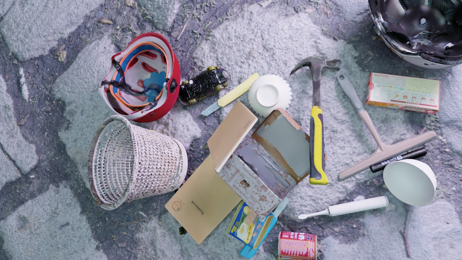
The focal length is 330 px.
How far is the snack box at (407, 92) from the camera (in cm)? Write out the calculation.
Endpoints: (367, 88), (439, 97)
True size: about 17.2 cm
Size in the image = sqrt((439 - 367)^2 + (97 - 88)^2) = 73 px
Depth = focal length * true size / size in the image = 330 * 17.2 / 73 = 77.8 cm
